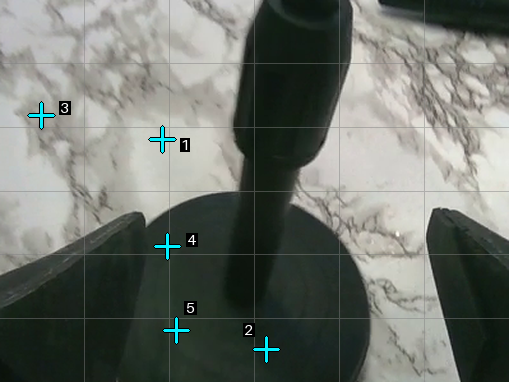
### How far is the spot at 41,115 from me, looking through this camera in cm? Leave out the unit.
33.2

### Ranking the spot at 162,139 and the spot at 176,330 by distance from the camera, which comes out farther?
spot at 162,139

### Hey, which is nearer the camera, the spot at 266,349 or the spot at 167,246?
spot at 266,349

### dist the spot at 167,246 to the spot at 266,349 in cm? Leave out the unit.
6.9

